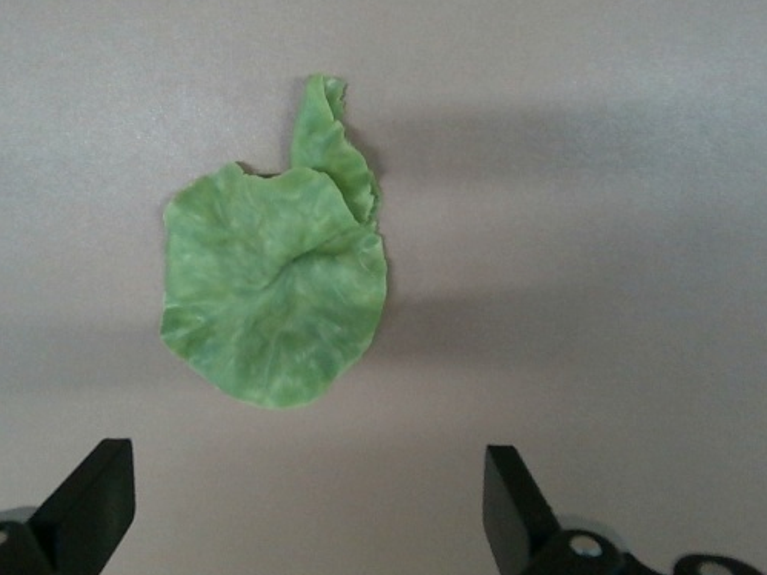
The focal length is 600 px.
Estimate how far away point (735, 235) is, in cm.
27.6
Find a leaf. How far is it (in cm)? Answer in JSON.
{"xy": [278, 297], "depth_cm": 27.5}
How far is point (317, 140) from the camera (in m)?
0.255
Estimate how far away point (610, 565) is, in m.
0.099
